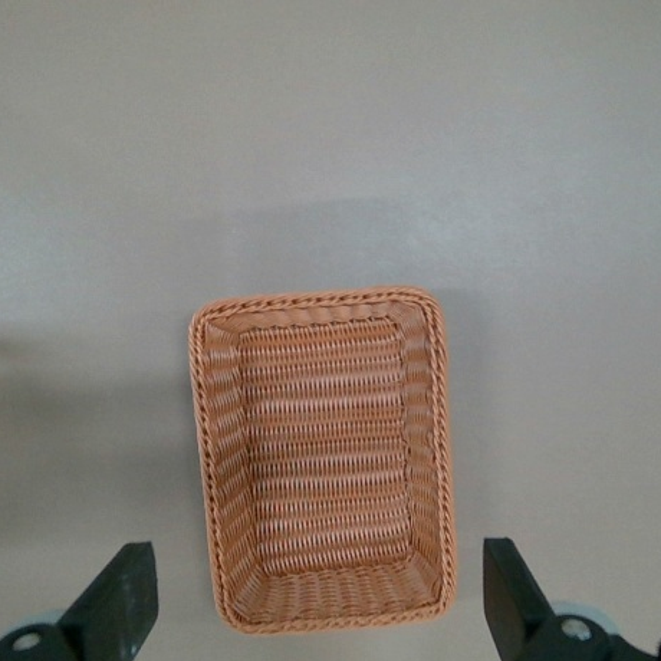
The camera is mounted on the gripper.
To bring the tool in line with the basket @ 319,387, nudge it left.
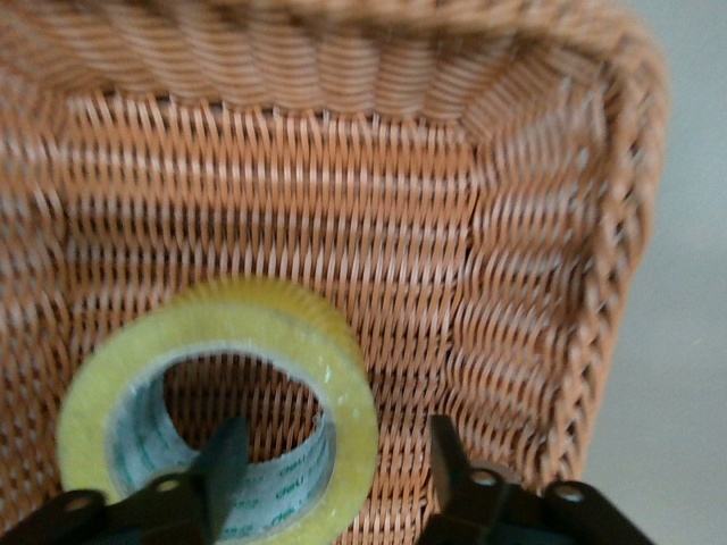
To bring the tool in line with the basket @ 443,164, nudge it right.
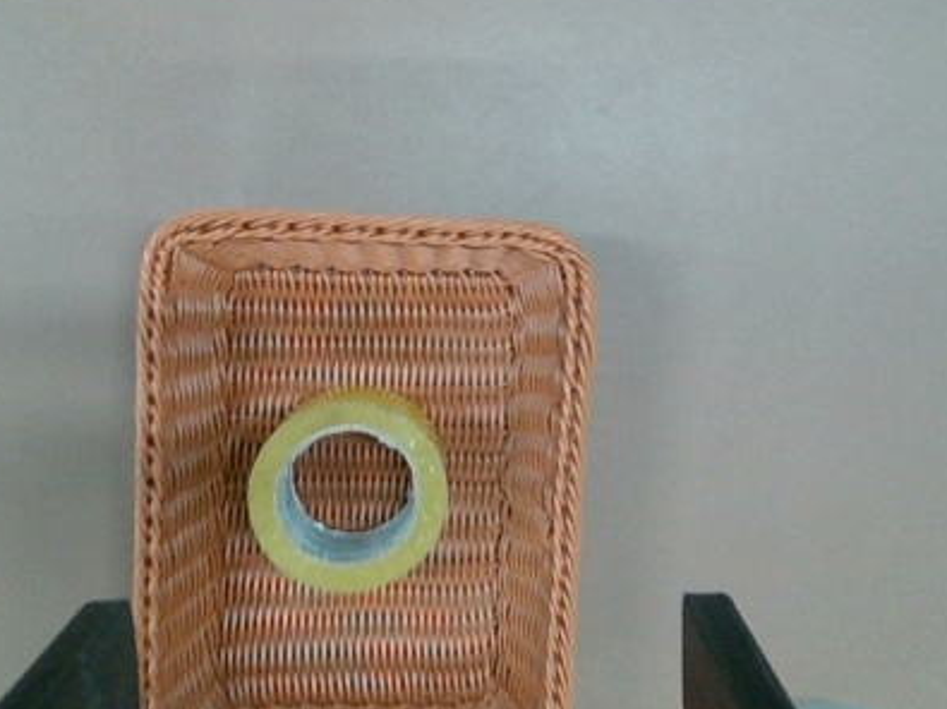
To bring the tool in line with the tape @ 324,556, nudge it left.
